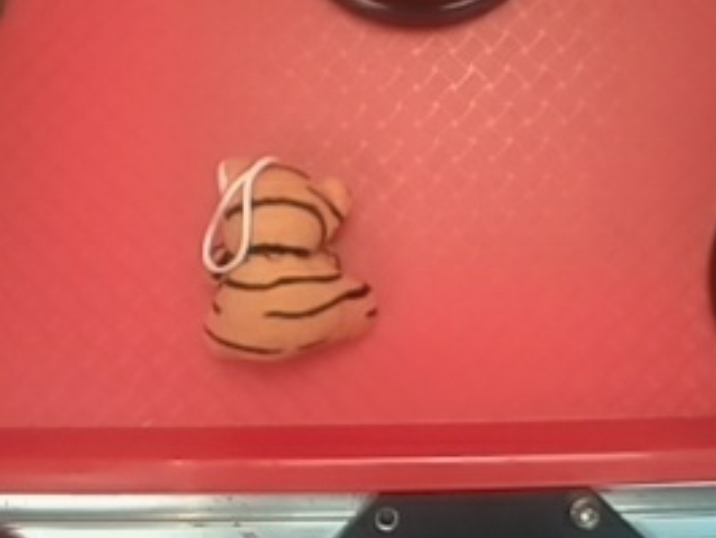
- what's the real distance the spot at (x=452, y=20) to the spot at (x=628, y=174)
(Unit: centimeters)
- Roughly 7.4 centimeters.
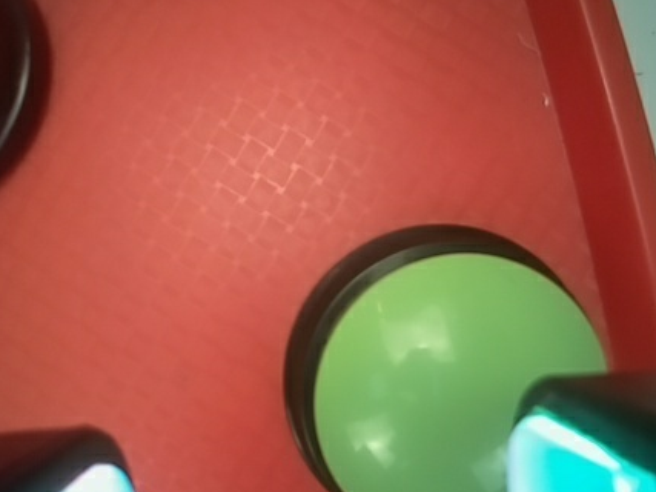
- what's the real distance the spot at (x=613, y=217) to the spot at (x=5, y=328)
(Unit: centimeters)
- Roughly 18.2 centimeters.
